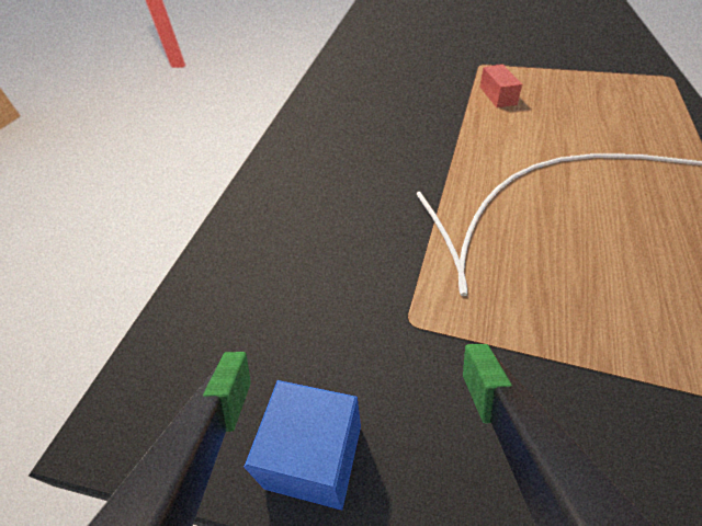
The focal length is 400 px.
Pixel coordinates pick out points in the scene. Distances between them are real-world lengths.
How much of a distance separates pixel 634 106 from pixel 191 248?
516mm

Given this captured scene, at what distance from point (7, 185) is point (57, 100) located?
0.789 m

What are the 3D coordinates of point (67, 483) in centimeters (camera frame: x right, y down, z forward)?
(-16.3, 12.7, 22.8)

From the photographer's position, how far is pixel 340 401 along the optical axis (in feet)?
0.668

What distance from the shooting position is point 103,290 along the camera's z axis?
1184mm

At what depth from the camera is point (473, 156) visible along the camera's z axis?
418 millimetres

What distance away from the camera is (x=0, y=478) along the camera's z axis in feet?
2.770

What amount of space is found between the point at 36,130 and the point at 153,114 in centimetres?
54.8

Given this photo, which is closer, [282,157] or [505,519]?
[505,519]

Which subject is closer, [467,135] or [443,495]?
[443,495]

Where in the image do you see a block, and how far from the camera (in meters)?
(306, 444), 0.191 meters

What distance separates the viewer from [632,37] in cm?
60.3

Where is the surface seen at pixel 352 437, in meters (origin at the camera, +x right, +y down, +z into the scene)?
(0.001, 0.093, 0.210)

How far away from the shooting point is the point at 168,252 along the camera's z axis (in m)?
1.278

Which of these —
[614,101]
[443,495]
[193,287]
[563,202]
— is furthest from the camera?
[614,101]

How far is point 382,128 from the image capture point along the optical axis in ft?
1.540

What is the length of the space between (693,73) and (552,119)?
210.7cm

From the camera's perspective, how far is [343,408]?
0.660ft
